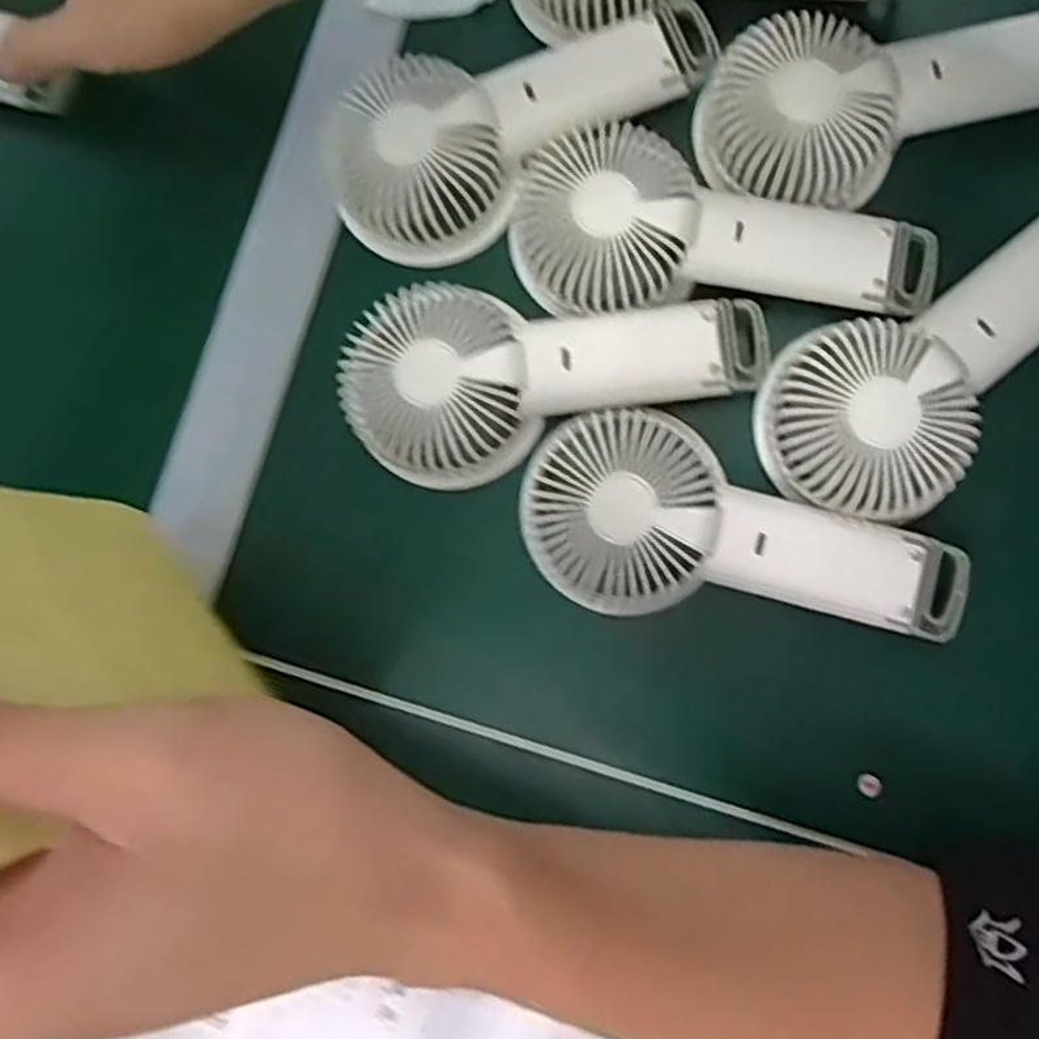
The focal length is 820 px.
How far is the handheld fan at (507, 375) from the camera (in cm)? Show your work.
Edges: (338, 364), (760, 383)
Actual size ~ 18.4 cm
Size in the image = sqrt((760 - 338)**2 + (383 - 364)**2) = 422 px
Depth = focal length * actual size / size in the image = 820 * 18.4 / 422 = 35.8 cm
